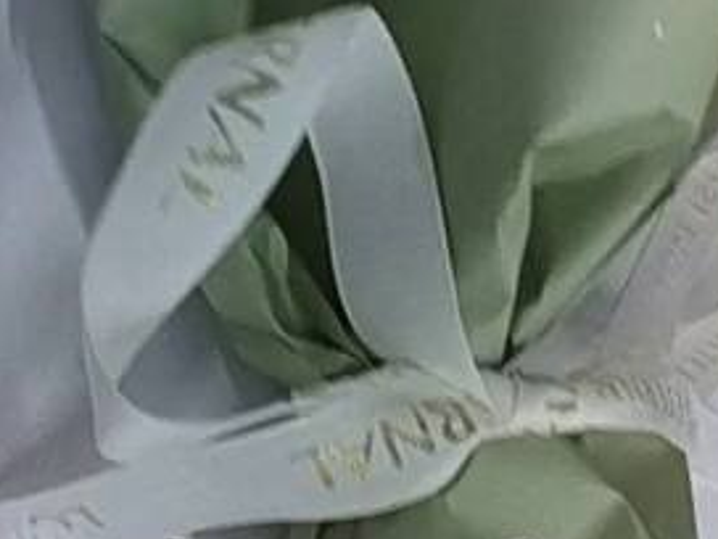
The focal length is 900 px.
Between the spot at (x=170, y=130) and the spot at (x=201, y=297), the one closer to the camera is the spot at (x=170, y=130).
In camera coordinates, the spot at (x=291, y=231) has a depth of 18.1 centimetres.
The distance from the camera to the spot at (x=645, y=471) minus the distance to the spot at (x=228, y=500) comes out to 4.3 centimetres.
Along the camera's viewing axis, the spot at (x=481, y=56) is 16.1 centimetres out.
The image puts the spot at (x=365, y=524) at a depth of 17.9 centimetres.
The Euclidean distance from the spot at (x=291, y=231) to the spot at (x=645, y=471) measures 10.9 centimetres.
The segment joining the spot at (x=170, y=130) and the spot at (x=201, y=297) has a length of 8.4 centimetres.
